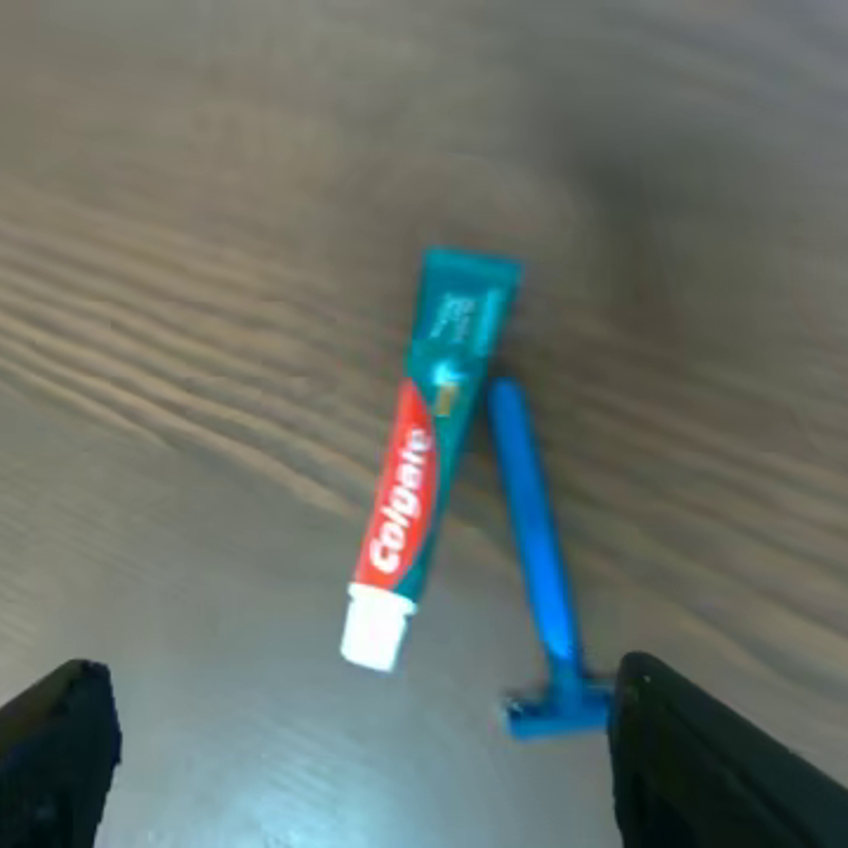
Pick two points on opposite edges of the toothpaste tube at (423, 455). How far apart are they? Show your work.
Physical size ≈ 14.6 cm
Opposite edges: (371, 668), (474, 254)
Size in pixels = sqrt((474 - 371)^2 + (668 - 254)^2) = 427 px
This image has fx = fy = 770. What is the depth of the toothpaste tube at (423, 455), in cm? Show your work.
Depth = focal length * physical size / size in pixels = 770 * 14.6 / 427 = 26.3 cm
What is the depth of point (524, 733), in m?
0.238
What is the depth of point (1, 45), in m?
0.338
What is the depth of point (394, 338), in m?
0.279
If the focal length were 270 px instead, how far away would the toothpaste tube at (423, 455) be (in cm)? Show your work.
Depth = focal length * physical size / size in pixels = 270 * 14.6 / 427 = 9.2 cm
